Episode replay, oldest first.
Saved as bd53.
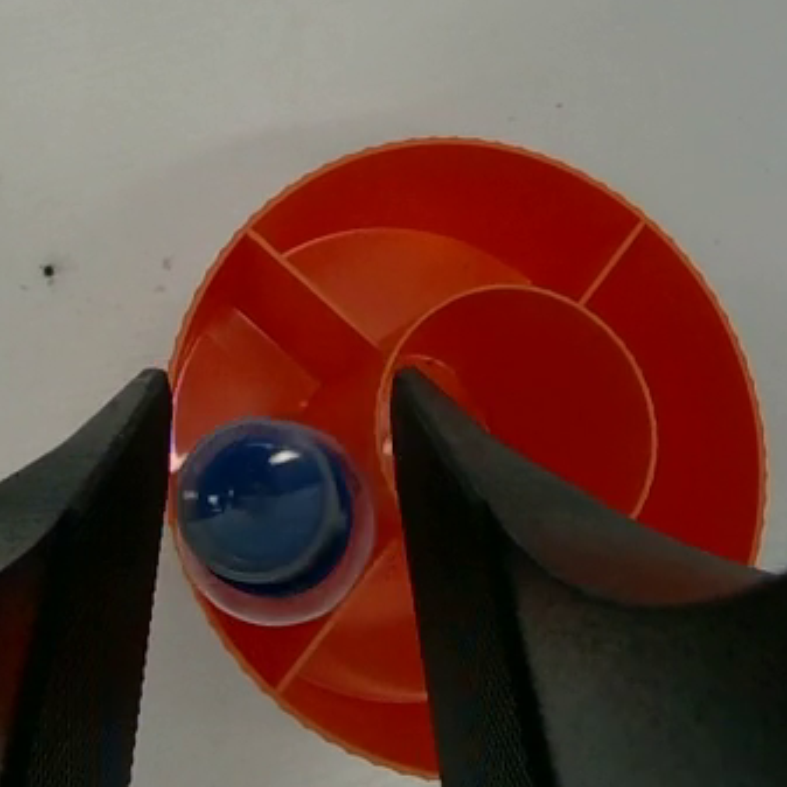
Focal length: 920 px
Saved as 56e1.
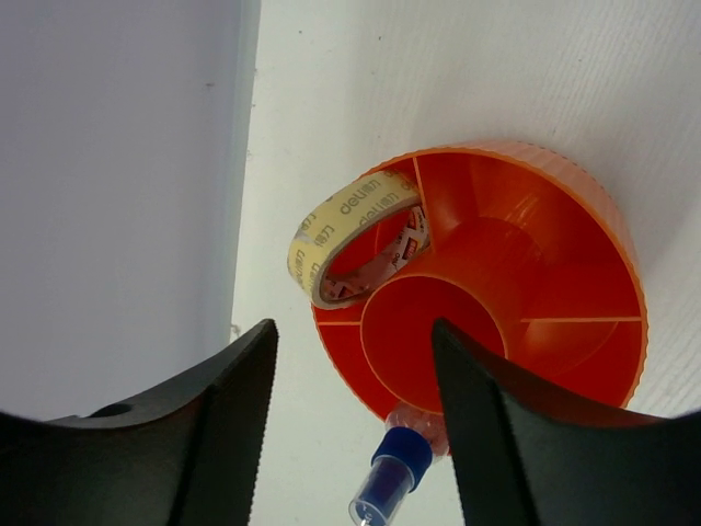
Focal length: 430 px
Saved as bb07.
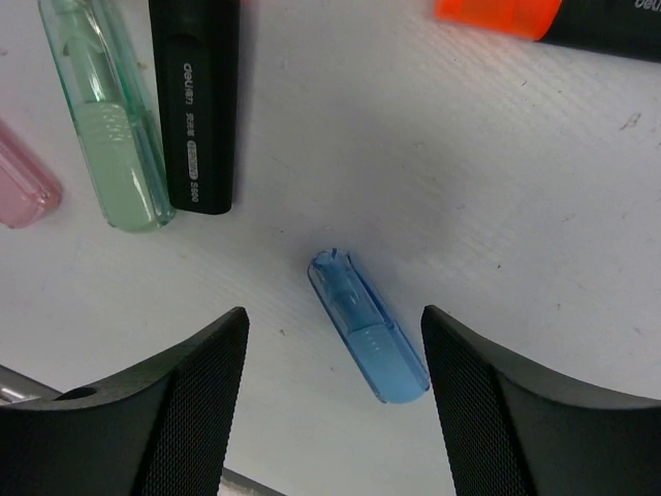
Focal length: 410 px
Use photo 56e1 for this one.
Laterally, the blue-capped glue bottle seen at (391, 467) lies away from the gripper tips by 0.6 inches right.
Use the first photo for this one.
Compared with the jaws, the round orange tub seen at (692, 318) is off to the right.
